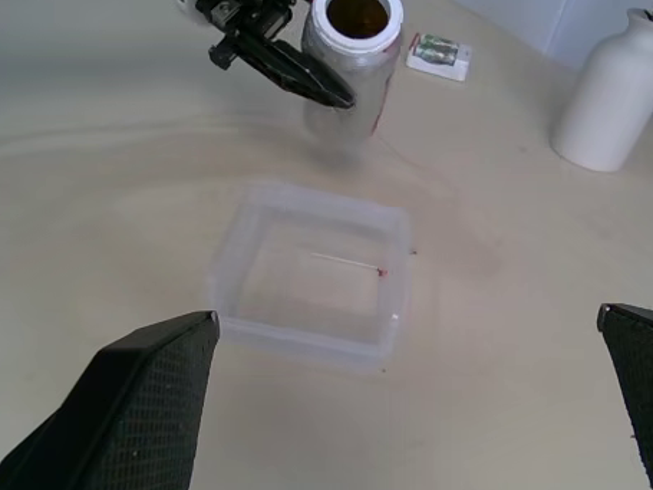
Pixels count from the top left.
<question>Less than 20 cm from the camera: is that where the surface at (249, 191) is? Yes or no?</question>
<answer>no</answer>
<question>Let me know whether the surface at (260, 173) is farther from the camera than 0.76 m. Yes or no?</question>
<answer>no</answer>
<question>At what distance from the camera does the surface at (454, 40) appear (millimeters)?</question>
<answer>roughly 759 mm</answer>
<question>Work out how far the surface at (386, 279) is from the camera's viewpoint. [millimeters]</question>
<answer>roughly 364 mm</answer>
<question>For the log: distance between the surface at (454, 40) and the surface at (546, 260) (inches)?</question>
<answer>roughly 17.9 in</answer>
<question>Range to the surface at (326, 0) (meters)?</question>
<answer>roughly 0.318 m</answer>
